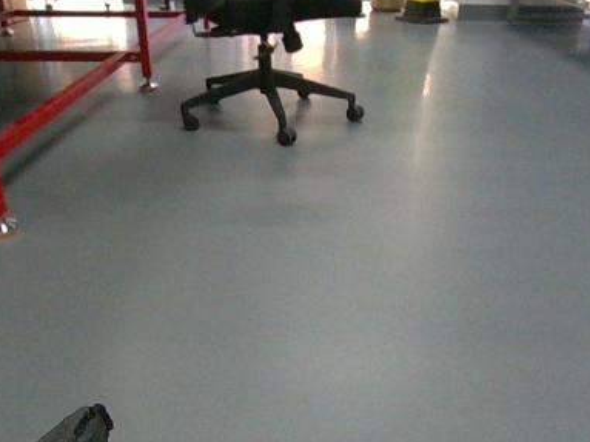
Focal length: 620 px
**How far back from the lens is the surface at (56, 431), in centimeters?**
Close to 8.9 centimeters.

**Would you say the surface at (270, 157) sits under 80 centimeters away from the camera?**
no

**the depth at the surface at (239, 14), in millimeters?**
It's 1963 millimeters away.

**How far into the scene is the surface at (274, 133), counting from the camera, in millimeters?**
I'd estimate 2160 millimeters.

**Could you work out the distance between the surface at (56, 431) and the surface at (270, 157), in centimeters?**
My estimate is 185.8 centimeters.

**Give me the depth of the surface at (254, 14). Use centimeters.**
Looks like 195.6 centimeters.

